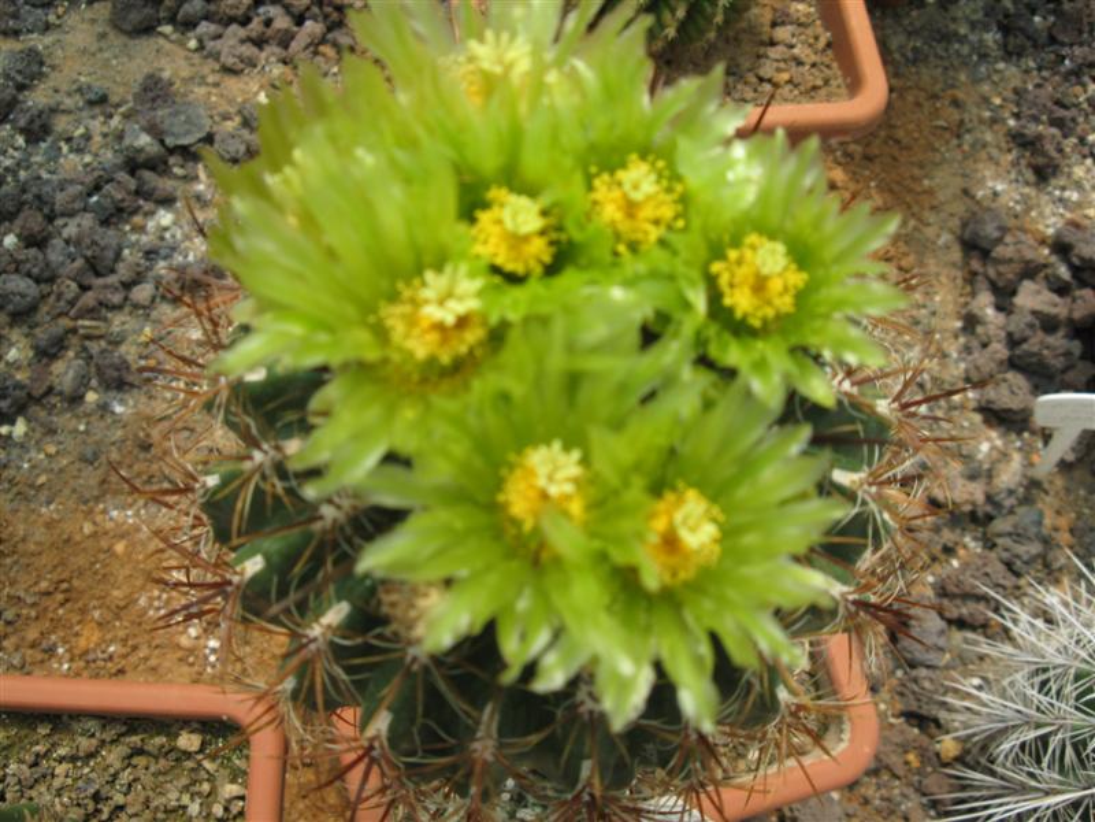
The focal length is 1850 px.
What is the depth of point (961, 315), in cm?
47.3
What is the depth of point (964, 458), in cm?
45.9
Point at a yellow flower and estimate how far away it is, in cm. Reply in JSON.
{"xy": [437, 315], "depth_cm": 25.5}
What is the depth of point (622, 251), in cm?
26.5
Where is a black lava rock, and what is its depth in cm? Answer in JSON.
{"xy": [1017, 539], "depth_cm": 45.0}
